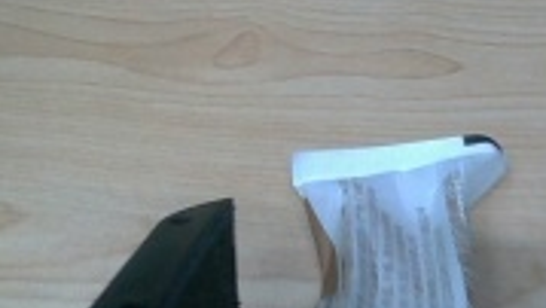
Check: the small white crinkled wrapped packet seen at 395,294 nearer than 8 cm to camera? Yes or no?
No

